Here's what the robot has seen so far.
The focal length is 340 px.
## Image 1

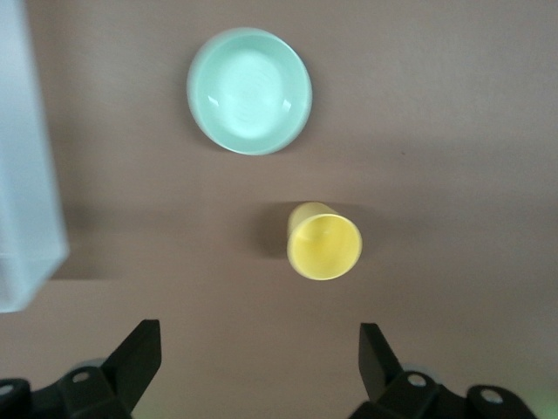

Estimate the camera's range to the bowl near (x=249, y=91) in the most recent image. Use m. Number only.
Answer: 0.383
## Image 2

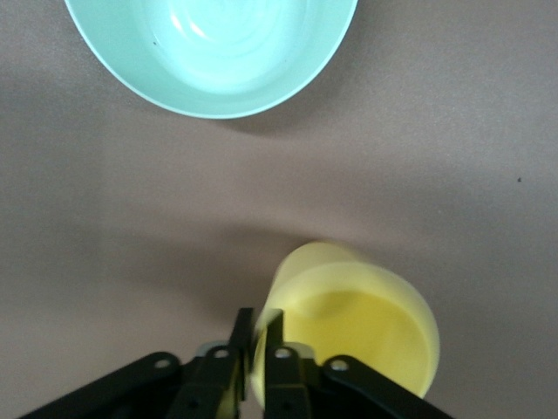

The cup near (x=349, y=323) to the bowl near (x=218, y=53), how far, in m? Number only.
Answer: 0.169
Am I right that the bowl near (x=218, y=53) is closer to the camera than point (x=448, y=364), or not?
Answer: Yes.
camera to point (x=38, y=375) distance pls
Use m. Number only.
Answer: 0.228
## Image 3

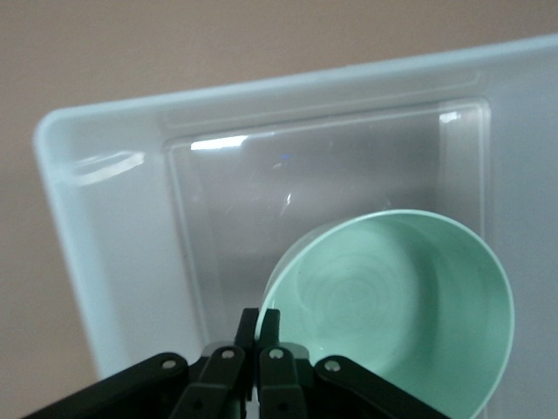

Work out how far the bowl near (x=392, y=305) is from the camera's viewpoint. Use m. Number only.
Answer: 0.194
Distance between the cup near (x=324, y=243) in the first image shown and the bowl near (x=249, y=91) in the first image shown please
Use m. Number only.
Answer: 0.198
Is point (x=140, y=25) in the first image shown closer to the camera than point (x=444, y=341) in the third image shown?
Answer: No.
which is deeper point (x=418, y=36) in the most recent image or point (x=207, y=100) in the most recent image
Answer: point (x=418, y=36) in the most recent image
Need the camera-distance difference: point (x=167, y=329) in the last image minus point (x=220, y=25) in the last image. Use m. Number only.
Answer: 0.037
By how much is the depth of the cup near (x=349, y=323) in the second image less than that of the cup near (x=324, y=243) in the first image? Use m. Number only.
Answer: 0.210
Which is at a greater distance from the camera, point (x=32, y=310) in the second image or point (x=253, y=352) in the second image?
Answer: point (x=32, y=310) in the second image
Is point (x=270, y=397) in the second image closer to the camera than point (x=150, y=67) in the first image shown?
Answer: Yes.
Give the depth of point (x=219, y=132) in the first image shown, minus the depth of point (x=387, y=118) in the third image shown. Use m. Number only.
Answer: 0.152
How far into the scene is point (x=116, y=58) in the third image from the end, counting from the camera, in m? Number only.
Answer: 0.360
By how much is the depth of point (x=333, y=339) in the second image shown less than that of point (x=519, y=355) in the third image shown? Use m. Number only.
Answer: 0.050
